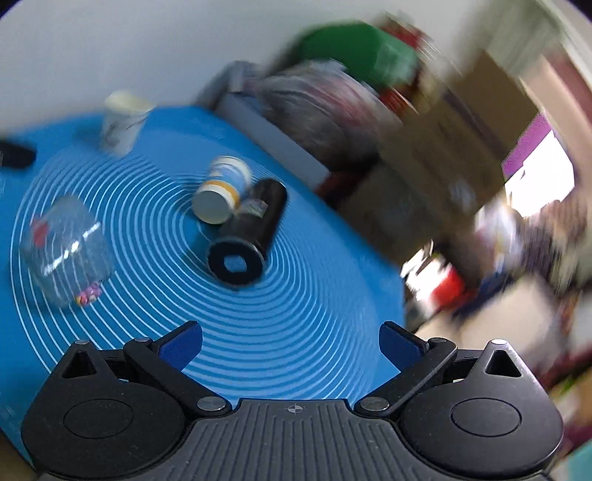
Let me know the depth of the cylinder. Use a full sentence.
The depth of the cylinder is 11.1 inches.

Can the hand, opened 5 inches, get around the cylinder?
Yes.

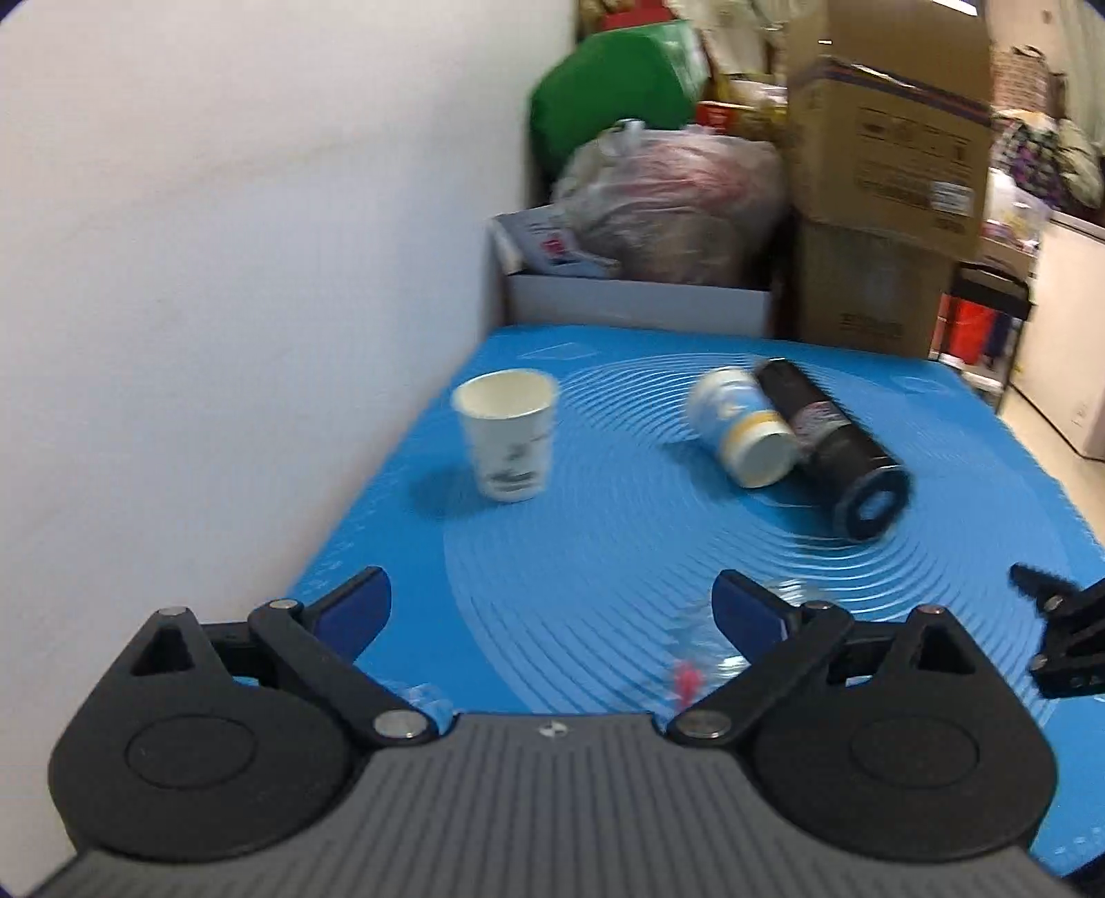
Let me know the depth of the black cylinder. Use a full sentence.
The depth of the black cylinder is 12.9 inches.

Can the hand, opened 5 inches, get around the white paper cup seen at x=510, y=434?
Yes.

